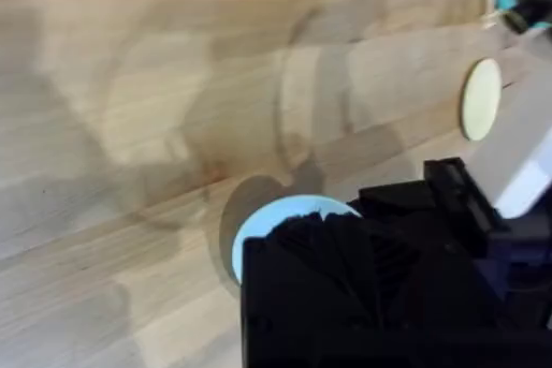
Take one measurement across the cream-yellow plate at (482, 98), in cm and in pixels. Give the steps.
True span ≈ 11.7 cm
Opposite edges: (475, 141), (484, 58)
Span in pixels = √((484 - 475)² + (141 - 58)²) = 83 px
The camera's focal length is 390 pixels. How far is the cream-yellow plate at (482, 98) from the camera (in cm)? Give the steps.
Depth = focal length · true span / span in pixels = 390 · 11.7 / 83 = 55.0 cm
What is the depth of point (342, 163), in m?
0.41
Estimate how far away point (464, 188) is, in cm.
25.6
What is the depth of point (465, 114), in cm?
54.5
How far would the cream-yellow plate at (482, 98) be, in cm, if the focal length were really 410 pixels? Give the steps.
Depth = focal length · true span / span in pixels = 410 · 11.7 / 83 = 57.8 cm
